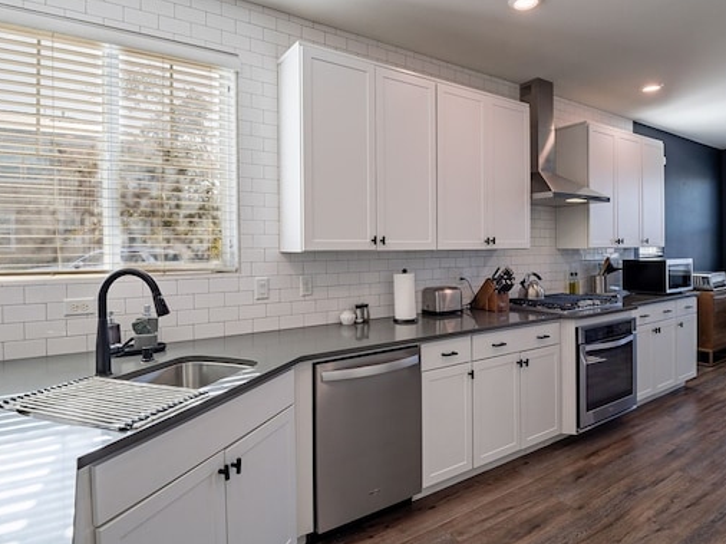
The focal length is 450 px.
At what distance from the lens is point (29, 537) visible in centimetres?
75

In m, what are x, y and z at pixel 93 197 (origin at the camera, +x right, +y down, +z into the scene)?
(-1.31, -0.37, 2.23)

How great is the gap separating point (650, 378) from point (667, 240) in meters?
2.32

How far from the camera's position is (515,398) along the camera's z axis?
2902 millimetres

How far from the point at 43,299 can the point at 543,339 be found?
285 cm

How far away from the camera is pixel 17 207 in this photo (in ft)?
6.78

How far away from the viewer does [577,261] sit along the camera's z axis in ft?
14.6

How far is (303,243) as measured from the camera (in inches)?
96.3

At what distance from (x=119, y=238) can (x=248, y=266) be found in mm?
666

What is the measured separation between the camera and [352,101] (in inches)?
100

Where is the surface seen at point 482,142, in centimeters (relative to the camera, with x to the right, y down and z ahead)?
(87, -94, 316)

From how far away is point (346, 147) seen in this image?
100 inches

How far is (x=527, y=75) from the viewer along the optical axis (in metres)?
3.65

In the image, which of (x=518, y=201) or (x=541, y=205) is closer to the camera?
(x=518, y=201)

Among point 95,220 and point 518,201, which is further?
point 518,201

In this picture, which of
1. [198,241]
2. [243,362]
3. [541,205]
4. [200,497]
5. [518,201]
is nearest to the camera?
[200,497]

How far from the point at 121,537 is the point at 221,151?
1.91m

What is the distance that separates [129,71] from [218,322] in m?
1.39

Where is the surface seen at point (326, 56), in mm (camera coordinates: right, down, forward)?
(-202, -1208, 2450)

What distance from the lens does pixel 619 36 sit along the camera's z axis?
9.53 ft

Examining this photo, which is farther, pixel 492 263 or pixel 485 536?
pixel 492 263

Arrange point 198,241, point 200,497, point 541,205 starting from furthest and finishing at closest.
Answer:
1. point 541,205
2. point 198,241
3. point 200,497

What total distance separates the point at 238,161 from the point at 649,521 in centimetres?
295
